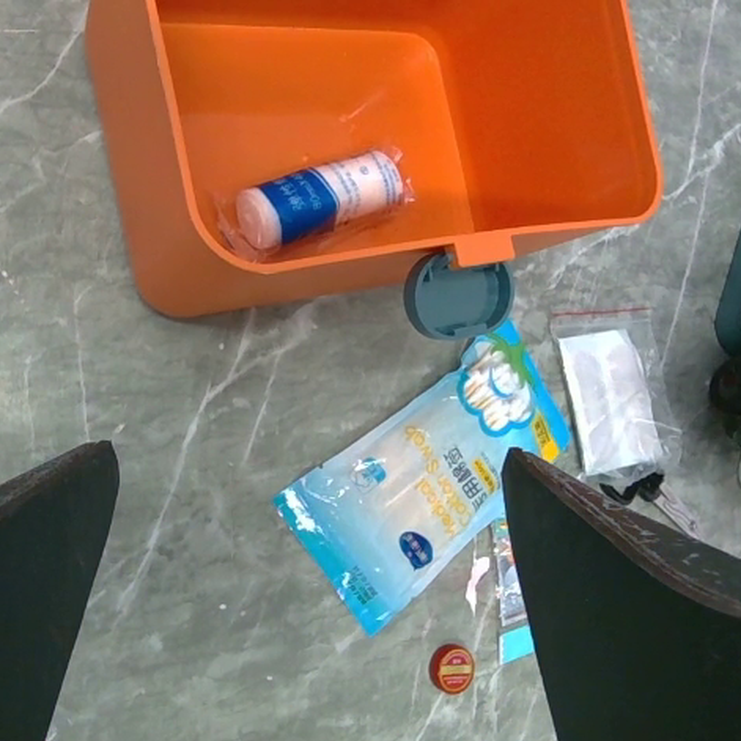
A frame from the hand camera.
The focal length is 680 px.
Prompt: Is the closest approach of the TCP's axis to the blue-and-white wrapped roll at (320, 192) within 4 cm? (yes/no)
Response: No

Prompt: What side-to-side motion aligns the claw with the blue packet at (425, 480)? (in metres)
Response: 0.054 m to the right

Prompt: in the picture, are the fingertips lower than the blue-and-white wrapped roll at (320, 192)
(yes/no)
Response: Yes

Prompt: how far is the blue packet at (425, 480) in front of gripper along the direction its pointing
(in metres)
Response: Roughly 0.110 m

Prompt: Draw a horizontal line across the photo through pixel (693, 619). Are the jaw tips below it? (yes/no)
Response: No

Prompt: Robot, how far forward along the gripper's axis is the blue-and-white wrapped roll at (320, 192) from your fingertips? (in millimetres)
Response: Roughly 195 mm

